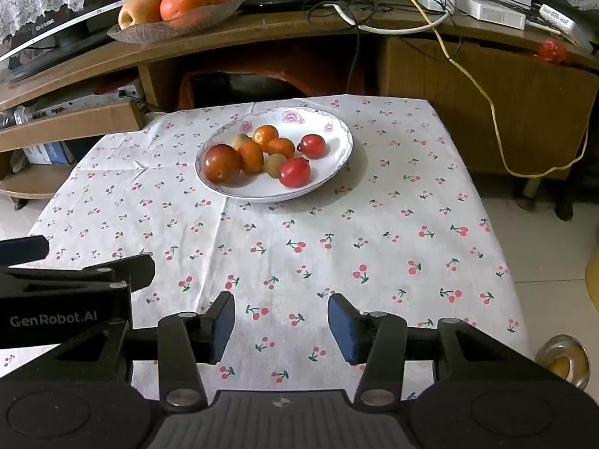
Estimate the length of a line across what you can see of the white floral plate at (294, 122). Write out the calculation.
True span ≈ 17.8 cm
Opposite edges: (196, 173), (352, 137)
Apparent span = √((352 − 196)² + (173 − 137)²) = 160 px
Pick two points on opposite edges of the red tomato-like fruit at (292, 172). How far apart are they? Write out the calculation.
True span ≈ 3.2 cm
Opposite edges: (279, 172), (310, 172)
Apparent span = 310 − 279 = 31 px
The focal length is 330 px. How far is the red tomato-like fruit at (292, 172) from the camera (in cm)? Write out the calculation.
Depth = focal length × true span / apparent span = 330 × 3.2 / 31 = 34.1 cm
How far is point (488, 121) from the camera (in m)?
0.473
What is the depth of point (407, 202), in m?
0.321
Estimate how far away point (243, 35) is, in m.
0.436
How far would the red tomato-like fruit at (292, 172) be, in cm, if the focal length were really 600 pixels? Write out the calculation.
Depth = focal length × true span / apparent span = 600 × 3.2 / 31 = 61.9 cm
